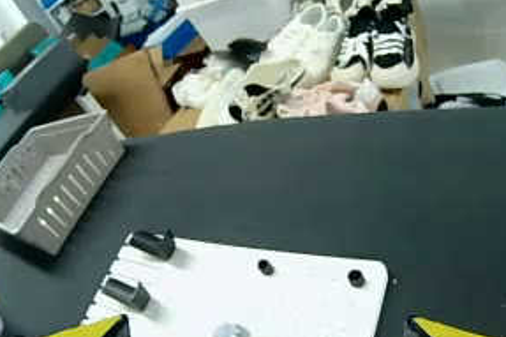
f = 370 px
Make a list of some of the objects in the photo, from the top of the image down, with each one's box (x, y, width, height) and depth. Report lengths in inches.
1. white sneaker: [263, 4, 63, 58], 37.4 in
2. white sneaker: [298, 14, 49, 72], 36.2 in
3. black sneaker: [370, 14, 50, 76], 30.5 in
4. cardboard box: [85, 51, 88, 87], 63.3 in
5. small grey plastic part: [129, 229, 47, 32], 13.8 in
6. small grey plastic part: [102, 277, 48, 35], 12.5 in

